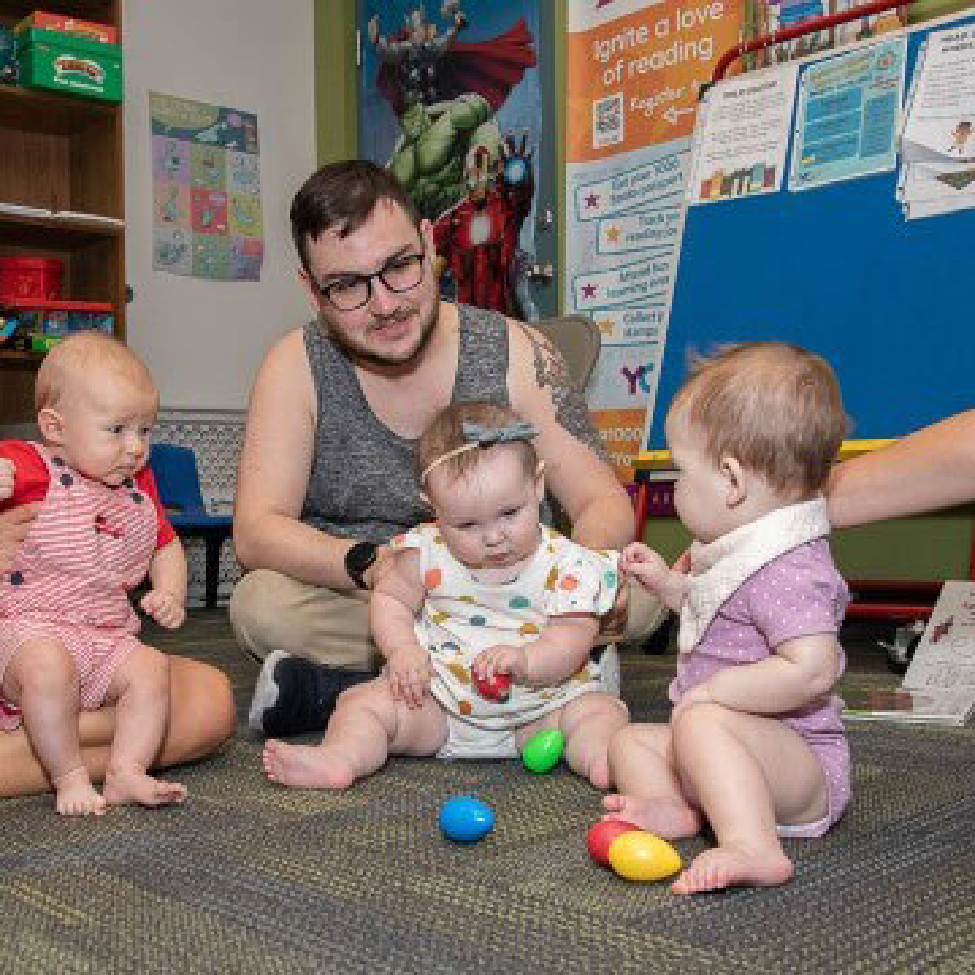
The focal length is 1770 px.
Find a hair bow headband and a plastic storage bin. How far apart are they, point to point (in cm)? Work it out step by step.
Hair bow headband: pixel (483, 440), depth ~ 173.3 cm
Plastic storage bin: pixel (58, 318), depth ~ 368.0 cm
Gap in the image plane ~ 70.9 cm
Depth gap = 368.0 - 173.3 = 194.7 cm
Distance = sqrt(gap in the image plane**2 + depth gap**2) = sqrt(70.9**2 + 194.7**2) = 207.2 cm
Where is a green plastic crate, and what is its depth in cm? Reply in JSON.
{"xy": [69, 63], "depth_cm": 365.0}
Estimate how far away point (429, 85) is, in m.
4.07
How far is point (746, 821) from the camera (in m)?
1.45
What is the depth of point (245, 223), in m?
4.35
